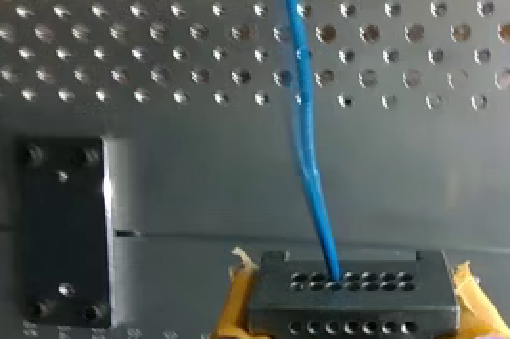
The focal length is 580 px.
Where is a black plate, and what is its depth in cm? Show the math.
Location: (68, 230)
Endpoints: (59, 137), (63, 325)
Size in the image = √((63 − 59)² + (325 − 137)²) = 188 px
Real size ≈ 9.7 cm
Distance from the camera = focal length × real size / size in the image = 580 × 9.7 / 188 = 29.9 cm
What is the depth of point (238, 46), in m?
0.269
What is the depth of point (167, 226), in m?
0.291
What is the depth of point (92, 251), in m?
0.294
